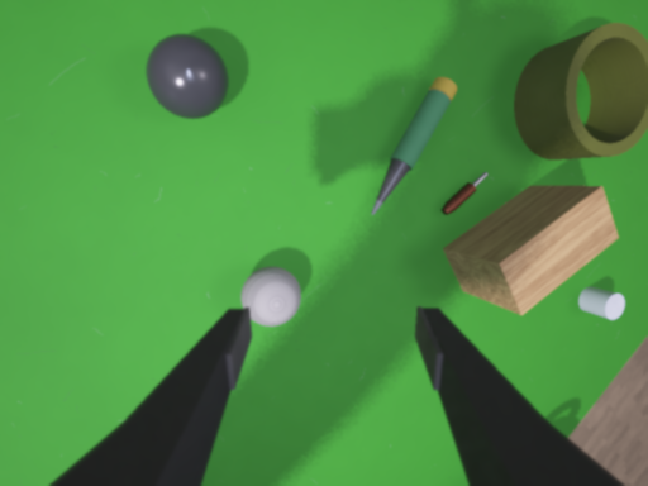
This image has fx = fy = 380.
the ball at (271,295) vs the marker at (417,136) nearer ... The ball.
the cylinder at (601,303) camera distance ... 35 cm.
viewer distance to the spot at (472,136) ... 31 cm.
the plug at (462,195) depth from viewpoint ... 30 cm.
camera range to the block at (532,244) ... 26 cm.
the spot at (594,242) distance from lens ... 28 cm.
